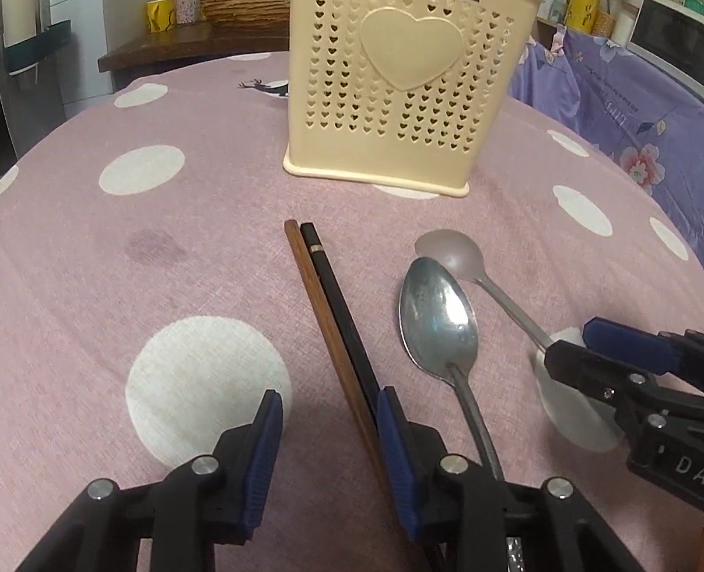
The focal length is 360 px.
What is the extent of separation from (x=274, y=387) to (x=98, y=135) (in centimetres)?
31.2

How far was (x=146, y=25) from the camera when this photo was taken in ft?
2.300

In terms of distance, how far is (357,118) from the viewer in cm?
20.5

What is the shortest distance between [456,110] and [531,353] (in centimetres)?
14.9

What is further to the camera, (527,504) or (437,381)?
(437,381)

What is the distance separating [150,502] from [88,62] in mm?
996

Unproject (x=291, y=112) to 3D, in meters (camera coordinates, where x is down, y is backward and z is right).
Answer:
(-0.109, -0.203, -0.036)

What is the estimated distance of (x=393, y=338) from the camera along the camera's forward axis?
6.25 inches

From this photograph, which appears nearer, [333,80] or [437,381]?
[437,381]

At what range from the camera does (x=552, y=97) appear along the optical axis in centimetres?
72.5

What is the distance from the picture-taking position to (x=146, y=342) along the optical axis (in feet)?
0.450

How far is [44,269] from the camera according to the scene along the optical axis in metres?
0.152

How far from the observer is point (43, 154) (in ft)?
0.774

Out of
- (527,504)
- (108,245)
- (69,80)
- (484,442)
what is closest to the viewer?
(527,504)

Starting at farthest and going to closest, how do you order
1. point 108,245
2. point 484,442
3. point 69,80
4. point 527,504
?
1. point 69,80
2. point 108,245
3. point 484,442
4. point 527,504

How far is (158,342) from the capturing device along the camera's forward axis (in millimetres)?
138

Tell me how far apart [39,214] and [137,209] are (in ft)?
0.298

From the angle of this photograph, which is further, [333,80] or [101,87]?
[101,87]

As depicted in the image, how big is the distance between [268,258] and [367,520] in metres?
0.131

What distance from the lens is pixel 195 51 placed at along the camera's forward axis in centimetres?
59.3

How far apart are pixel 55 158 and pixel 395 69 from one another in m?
0.303

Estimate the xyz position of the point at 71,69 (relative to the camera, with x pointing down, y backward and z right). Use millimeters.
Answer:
(-570, -564, -692)

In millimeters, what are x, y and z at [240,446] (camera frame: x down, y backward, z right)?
(43, -85, -30)
